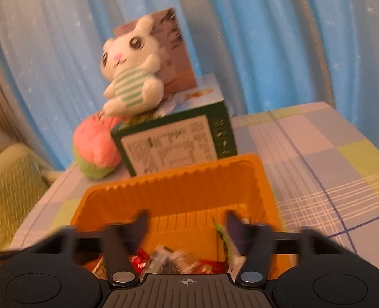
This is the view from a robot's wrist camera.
Looking at this photo, what's the depth of the spot at (26, 58)?

33.3 in

Which is nearer in depth, the packets at (170, 262) or the spot at (36, 189)?

the packets at (170, 262)

Can you tell me which is farther away, the spot at (195, 92) or the spot at (215, 167)?

the spot at (195, 92)

What's the distance to the tray at (175, 181) from the camera position?

11.7 in

Estimate the true distance between the spot at (36, 189) and the tray at (175, 181).

43.2 in

